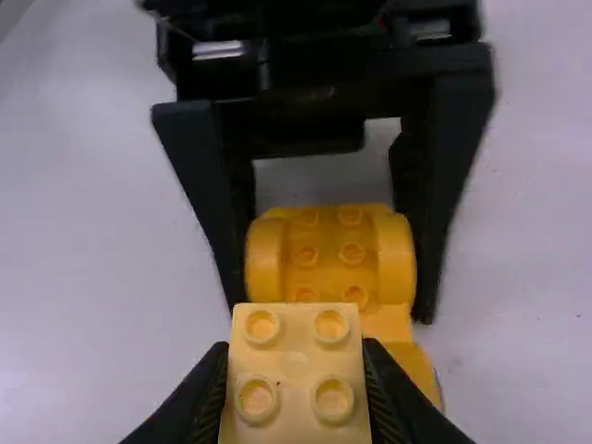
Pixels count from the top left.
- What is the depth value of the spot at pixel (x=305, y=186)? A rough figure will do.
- The camera is 18 cm from the spot at pixel (x=305, y=186).
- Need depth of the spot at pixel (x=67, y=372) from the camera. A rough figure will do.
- It's roughly 14 cm from the lens.
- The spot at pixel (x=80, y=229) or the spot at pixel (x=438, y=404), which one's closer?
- The spot at pixel (x=438, y=404) is the nearer one.
